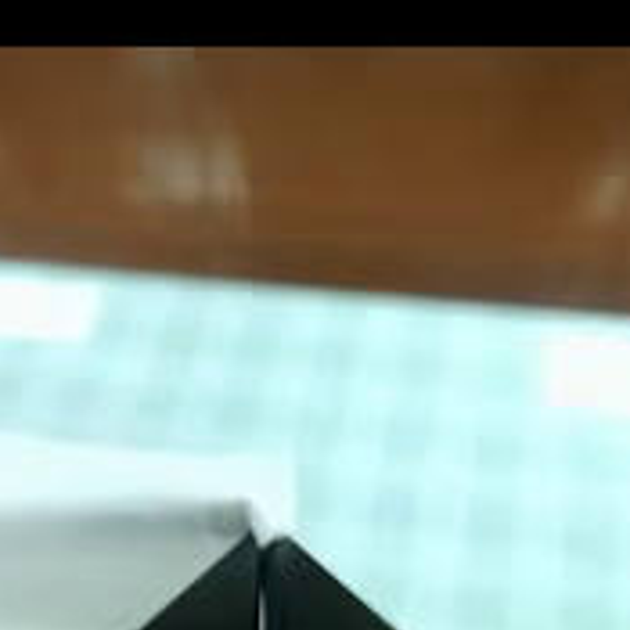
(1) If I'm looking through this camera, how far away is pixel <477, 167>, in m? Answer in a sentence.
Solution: From where the picture was taken, pixel <477, 167> is about 0.743 m away.
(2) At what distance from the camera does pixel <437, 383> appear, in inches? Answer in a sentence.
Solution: The range from the camera to pixel <437, 383> is 29.8 in.
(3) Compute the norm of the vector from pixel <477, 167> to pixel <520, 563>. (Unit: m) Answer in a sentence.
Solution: Pixel <520, 563> lies at a distance from pixel <477, 167> of about 0.337 m.
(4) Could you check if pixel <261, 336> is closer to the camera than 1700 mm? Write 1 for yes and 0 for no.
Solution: 1
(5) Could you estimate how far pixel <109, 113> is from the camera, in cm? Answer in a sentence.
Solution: Pixel <109, 113> lies at roughly 73.8 cm from the camera.
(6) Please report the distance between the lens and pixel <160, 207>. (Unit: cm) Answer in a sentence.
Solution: Measured from the camera, pixel <160, 207> is 83.0 cm away.
